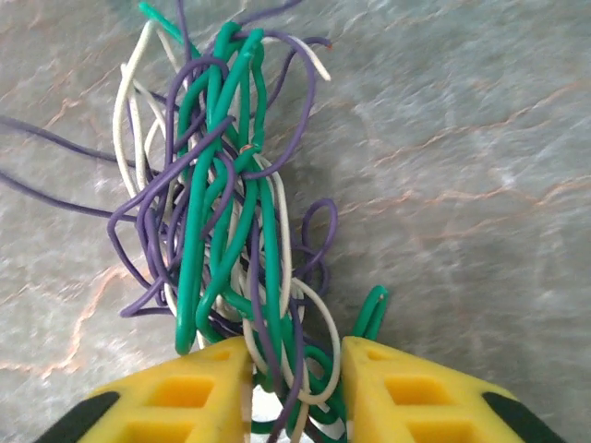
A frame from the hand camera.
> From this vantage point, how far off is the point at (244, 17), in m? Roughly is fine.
The camera is 0.14 m from the point at (244, 17).
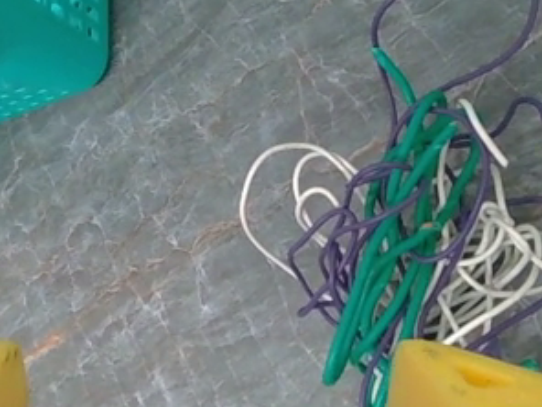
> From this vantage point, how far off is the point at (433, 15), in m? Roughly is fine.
The camera is 0.25 m from the point at (433, 15).
